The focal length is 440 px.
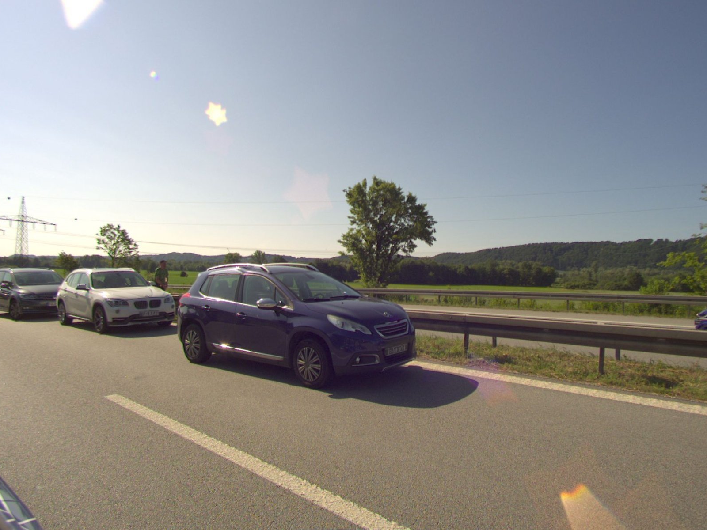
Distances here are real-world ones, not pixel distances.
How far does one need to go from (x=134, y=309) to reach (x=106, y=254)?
60789 millimetres

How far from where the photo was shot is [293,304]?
5.61 metres

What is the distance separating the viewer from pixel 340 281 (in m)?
6.77

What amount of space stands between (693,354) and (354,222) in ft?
93.7

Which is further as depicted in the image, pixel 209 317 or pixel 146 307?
pixel 146 307

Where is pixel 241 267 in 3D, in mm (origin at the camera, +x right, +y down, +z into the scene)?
(-1710, 44, 6669)

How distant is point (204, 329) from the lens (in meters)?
6.70

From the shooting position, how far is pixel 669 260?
1976cm

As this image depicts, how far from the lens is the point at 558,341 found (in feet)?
19.9

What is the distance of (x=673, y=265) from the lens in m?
19.9

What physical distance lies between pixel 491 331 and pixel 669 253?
58.9 ft

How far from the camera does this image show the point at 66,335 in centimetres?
1015

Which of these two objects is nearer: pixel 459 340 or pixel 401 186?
pixel 459 340

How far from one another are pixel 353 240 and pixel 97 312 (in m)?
20.8

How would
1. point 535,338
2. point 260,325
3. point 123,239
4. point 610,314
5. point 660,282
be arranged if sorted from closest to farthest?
point 260,325
point 535,338
point 610,314
point 660,282
point 123,239

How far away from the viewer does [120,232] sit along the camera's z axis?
64.7 metres

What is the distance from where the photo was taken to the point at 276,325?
5.75 metres

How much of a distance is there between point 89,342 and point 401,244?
2242cm

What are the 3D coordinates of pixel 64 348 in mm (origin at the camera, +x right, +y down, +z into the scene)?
(-5624, 1573, 8437)

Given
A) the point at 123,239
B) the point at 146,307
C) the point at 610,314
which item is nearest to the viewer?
the point at 146,307

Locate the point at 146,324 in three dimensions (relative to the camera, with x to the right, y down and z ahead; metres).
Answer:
(-4.95, 1.38, 10.40)

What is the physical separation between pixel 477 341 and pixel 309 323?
5910 mm

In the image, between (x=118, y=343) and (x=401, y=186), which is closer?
(x=118, y=343)
